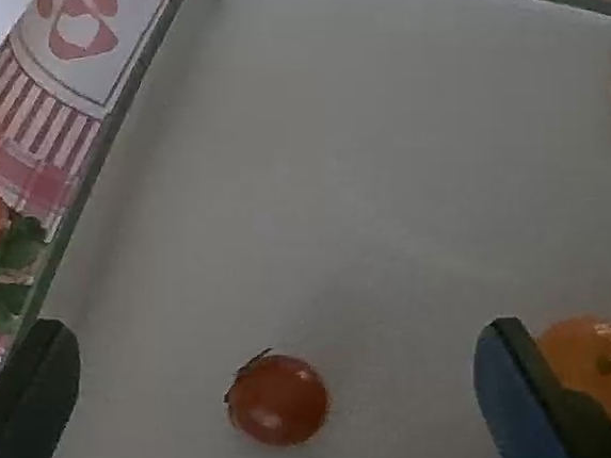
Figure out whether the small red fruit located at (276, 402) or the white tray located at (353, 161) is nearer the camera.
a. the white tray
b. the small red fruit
b. the small red fruit

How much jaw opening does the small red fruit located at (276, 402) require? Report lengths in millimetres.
25 mm

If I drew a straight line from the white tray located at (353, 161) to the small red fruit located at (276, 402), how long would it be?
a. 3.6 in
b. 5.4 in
a. 3.6 in

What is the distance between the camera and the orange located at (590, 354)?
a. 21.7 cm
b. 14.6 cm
b. 14.6 cm

